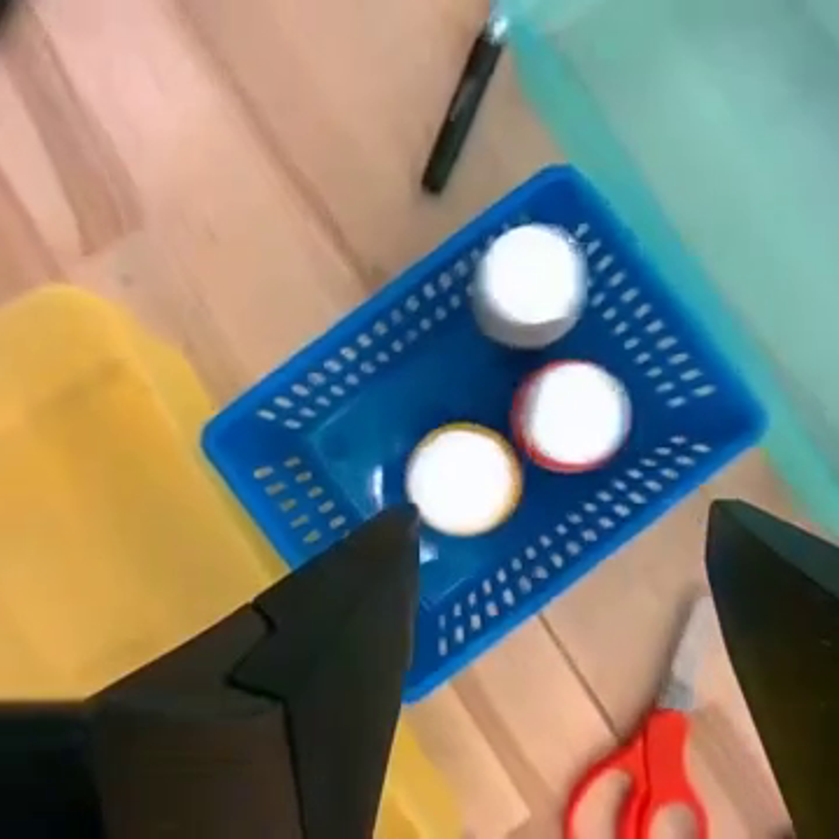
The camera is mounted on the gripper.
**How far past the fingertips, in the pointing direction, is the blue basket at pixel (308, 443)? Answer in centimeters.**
About 18.0cm along the axis.

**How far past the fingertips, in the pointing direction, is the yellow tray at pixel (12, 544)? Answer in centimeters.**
About 16.6cm along the axis.

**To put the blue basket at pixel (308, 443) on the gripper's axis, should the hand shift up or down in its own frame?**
You'd move down.

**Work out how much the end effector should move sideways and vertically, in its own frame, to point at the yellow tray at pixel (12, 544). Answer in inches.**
Move 8.2in to the left and 3.8in down.

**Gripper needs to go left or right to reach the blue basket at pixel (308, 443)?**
Left!

